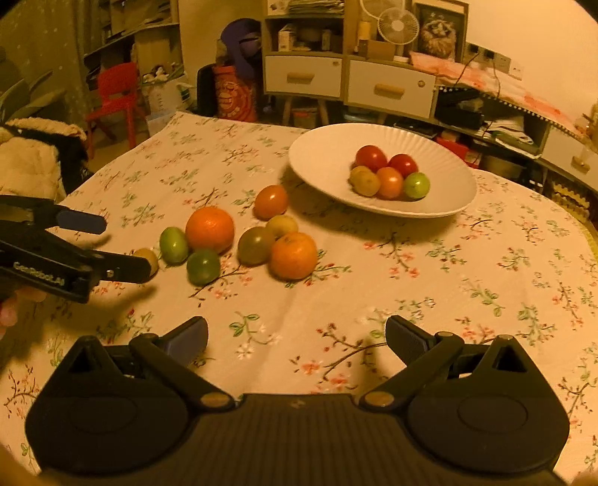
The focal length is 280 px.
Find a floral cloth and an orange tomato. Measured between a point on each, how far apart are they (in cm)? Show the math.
Floral cloth: pixel (511, 265), depth ≈ 20.9 cm
Orange tomato: pixel (271, 203), depth ≈ 25.4 cm
Gap in the image plane ≈ 23.9 cm
Depth gap = 25.4 - 20.9 = 4.5 cm
Distance = √(gap in the image plane² + depth gap²) = √(23.9² + 4.5²) = 24.3 cm
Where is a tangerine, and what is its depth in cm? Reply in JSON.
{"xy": [210, 227], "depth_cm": 21.3}
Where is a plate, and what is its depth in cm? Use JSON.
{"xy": [322, 156], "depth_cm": 30.8}
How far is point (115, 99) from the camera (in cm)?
119.5
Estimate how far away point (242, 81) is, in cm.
119.9
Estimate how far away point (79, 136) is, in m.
0.452
